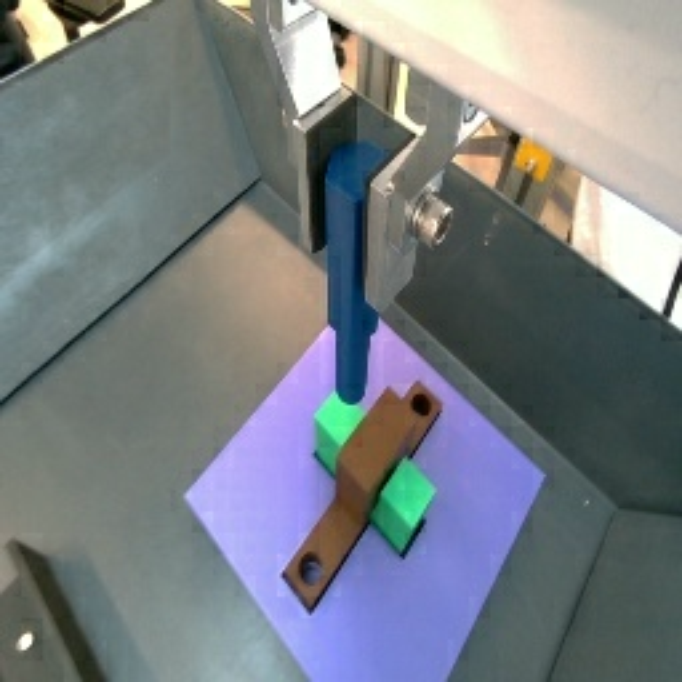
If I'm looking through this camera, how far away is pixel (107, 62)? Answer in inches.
19.6 in.
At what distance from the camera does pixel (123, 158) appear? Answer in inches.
20.1 in.
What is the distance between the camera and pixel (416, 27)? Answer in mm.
75 mm.
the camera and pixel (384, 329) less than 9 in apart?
Nope.
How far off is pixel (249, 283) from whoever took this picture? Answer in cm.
52.9 cm.
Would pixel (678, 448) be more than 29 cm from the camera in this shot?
Yep.
